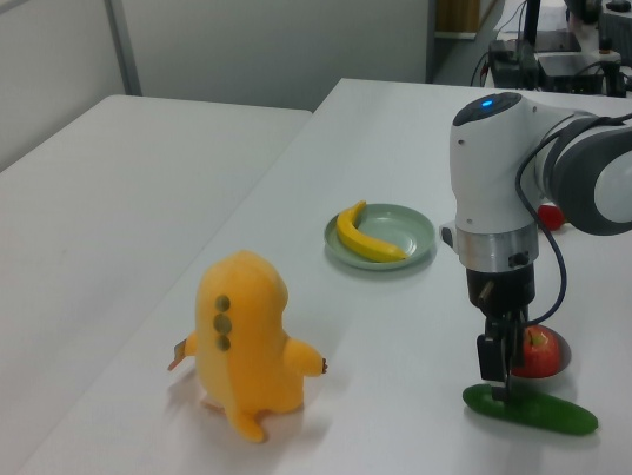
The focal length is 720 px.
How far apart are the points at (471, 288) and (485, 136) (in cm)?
18.8
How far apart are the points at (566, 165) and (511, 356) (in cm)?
24.8
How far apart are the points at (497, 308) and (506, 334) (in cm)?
3.7
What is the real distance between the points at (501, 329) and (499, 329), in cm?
0.4
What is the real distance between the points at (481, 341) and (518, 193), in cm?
17.1
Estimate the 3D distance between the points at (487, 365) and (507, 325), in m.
0.05
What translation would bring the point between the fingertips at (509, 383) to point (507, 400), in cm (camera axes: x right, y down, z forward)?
-1.2, 1.4, -3.6
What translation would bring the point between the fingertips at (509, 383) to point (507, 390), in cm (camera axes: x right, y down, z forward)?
-1.4, 0.2, -4.3
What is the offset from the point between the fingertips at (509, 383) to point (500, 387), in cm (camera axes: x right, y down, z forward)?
-2.4, -0.3, -4.9
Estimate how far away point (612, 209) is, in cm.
66.4
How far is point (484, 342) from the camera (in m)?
0.80
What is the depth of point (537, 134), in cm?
74.5
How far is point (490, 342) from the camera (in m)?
0.80
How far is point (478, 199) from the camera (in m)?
0.75
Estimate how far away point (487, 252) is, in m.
0.78
